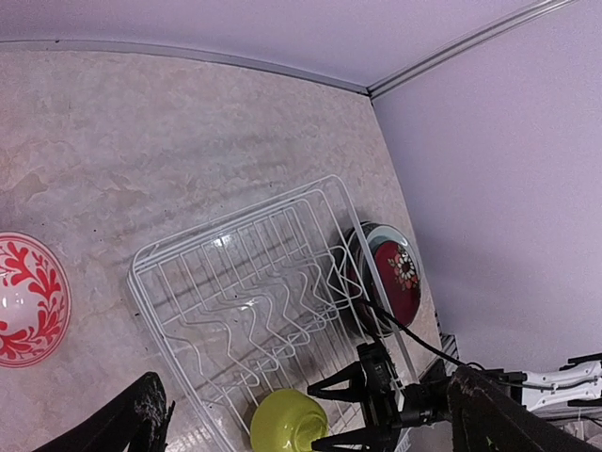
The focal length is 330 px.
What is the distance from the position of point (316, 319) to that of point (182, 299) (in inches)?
8.82

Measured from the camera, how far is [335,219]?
1.956 ft

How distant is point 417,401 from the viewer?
0.34 meters

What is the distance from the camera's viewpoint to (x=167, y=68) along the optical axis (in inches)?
17.00

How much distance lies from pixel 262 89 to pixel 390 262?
390 millimetres

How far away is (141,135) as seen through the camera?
38.6cm

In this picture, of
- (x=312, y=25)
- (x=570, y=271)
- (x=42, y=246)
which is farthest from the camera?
(x=570, y=271)

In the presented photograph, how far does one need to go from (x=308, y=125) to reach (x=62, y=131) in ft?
1.43

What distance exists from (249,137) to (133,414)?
1.577 ft

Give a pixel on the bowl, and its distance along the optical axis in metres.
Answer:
(287, 423), 0.345 metres

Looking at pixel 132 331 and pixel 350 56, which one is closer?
pixel 132 331

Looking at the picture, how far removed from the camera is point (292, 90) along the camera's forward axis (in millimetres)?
617

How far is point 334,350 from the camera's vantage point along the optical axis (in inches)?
20.64

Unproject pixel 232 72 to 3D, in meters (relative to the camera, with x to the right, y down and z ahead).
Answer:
(-0.119, -0.265, 0.521)

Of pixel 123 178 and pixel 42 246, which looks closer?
pixel 42 246

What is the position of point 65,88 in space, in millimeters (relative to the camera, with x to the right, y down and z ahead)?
(-297, -174, 318)

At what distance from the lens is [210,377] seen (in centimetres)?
37.2

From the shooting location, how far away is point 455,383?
0.09 m
